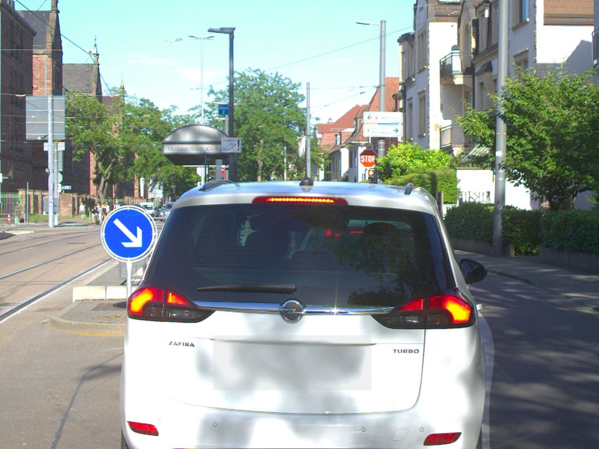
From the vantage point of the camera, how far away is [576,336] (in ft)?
50.3

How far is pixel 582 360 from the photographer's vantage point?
42.8 ft

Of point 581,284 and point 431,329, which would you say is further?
point 581,284

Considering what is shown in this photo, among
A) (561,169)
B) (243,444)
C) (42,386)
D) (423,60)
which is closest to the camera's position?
(243,444)

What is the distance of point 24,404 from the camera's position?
962 cm

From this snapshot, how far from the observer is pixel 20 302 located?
63.2 ft

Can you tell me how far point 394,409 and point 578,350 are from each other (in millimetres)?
8530

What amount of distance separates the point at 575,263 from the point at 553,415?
19977 mm

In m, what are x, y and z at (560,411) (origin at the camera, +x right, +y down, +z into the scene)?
(2.01, 1.43, 9.91)

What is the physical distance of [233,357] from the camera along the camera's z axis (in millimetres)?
5909

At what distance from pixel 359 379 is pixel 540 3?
153 ft

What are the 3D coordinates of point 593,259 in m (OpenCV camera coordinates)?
(6.34, 0.76, 27.71)

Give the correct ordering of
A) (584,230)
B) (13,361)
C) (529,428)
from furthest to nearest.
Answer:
(584,230) > (13,361) > (529,428)

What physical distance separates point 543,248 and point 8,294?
17442 mm

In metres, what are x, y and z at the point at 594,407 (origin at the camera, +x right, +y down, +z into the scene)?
(2.35, 1.44, 10.22)

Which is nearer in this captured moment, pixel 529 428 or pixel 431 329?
pixel 431 329

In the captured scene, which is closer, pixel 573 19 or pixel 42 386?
pixel 42 386

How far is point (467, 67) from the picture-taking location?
209 ft

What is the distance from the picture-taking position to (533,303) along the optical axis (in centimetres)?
2024

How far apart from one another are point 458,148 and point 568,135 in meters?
34.8

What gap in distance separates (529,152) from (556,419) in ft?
85.0

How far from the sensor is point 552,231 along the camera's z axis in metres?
34.1

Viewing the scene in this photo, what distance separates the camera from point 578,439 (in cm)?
865
